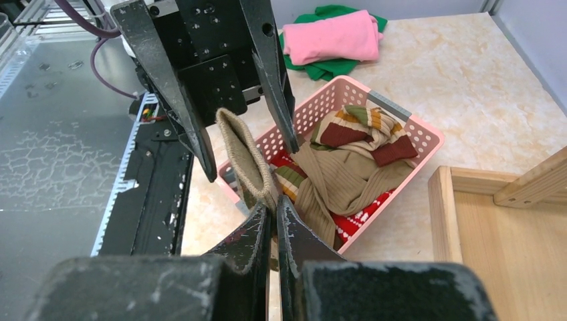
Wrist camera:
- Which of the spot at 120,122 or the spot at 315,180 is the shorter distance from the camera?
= spot at 315,180
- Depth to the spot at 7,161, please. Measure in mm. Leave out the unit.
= 554
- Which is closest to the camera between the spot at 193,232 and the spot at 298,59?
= spot at 193,232
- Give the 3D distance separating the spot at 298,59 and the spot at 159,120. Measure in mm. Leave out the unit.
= 312
